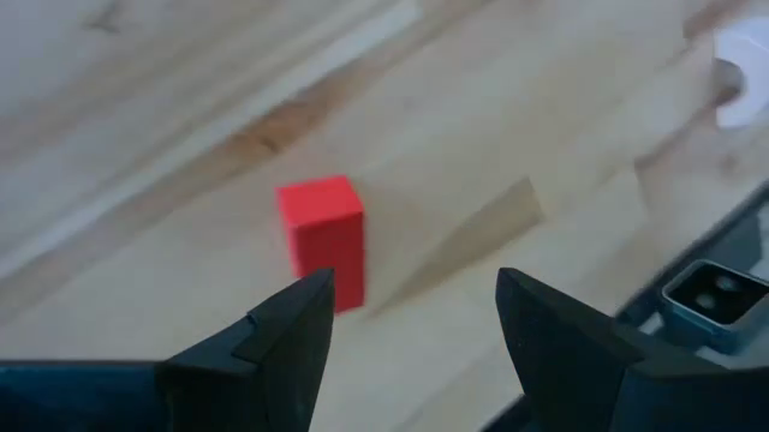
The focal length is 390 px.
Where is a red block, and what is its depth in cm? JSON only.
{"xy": [319, 203], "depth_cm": 15.9}
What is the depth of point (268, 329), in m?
0.07
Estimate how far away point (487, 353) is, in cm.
23.5
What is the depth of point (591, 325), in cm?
7.2
